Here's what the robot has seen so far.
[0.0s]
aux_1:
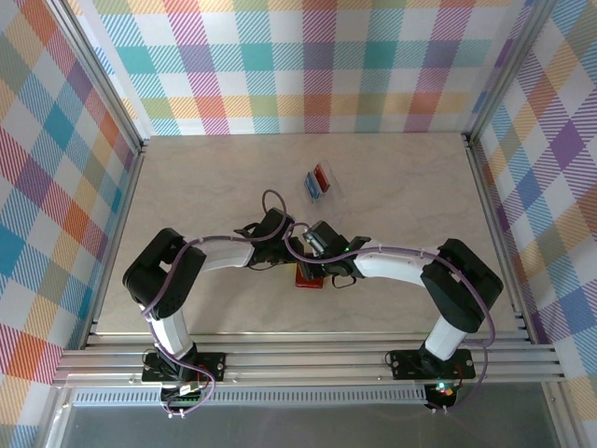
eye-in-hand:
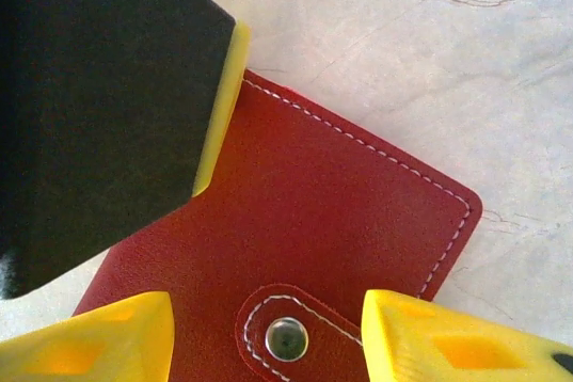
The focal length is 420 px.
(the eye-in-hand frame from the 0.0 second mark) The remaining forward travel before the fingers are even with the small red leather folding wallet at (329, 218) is 1.9 cm.
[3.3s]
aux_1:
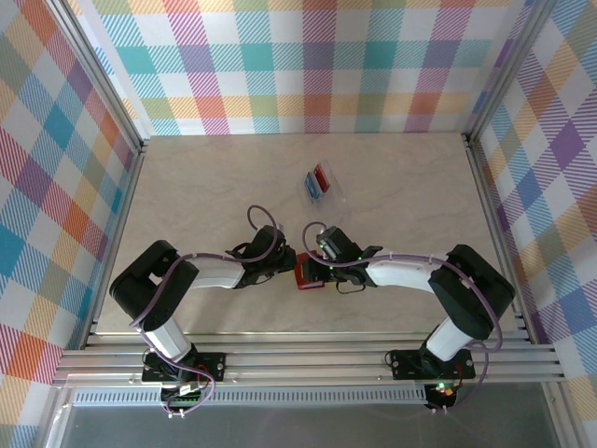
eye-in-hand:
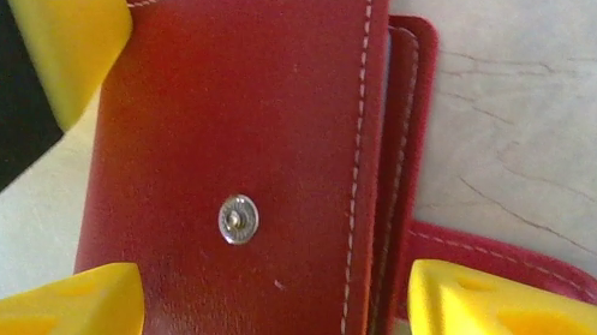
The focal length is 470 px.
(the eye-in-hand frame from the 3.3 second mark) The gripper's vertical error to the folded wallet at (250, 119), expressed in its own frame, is 2.7 cm up.
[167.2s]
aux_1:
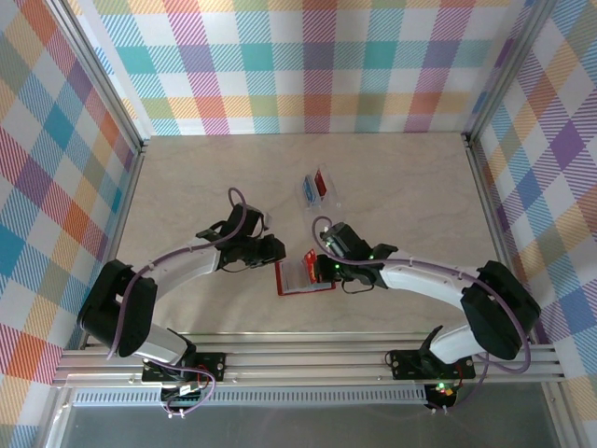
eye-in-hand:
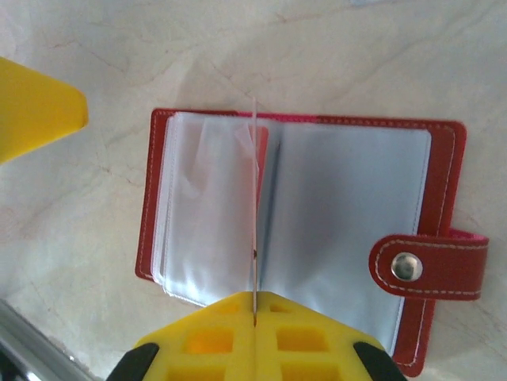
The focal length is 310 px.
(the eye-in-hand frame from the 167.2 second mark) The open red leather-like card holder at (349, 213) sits 6.6 cm from the gripper's fingertips.
